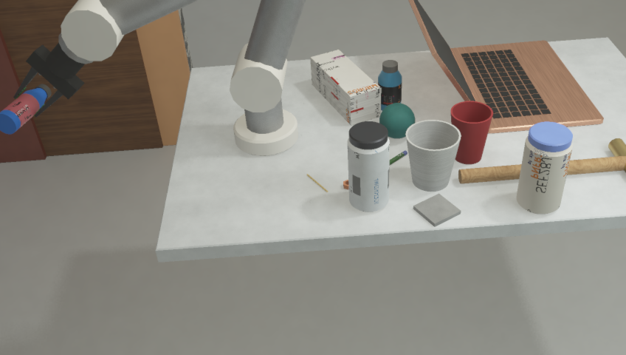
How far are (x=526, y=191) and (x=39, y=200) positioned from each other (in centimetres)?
175.1

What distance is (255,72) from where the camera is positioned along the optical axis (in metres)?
1.175

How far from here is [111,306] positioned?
6.252 ft

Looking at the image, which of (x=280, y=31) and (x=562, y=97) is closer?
(x=280, y=31)

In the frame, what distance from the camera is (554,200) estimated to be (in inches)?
42.64

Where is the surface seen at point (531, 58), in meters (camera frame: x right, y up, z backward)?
(0.473, 0.256, -1.480)

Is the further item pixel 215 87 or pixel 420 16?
pixel 215 87

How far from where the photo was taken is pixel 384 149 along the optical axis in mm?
1061

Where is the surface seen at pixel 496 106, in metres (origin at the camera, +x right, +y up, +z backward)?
(0.359, 0.139, -1.341)

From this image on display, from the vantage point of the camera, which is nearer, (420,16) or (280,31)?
(280,31)

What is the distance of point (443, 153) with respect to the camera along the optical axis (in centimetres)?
110.2

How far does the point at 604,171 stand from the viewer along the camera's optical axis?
46.00 inches

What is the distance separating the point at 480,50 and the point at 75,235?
1.361 m

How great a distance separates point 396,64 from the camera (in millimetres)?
1322

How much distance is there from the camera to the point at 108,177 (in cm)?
237.9

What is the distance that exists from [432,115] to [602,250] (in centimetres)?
91.9

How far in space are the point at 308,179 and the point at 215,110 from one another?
0.311m
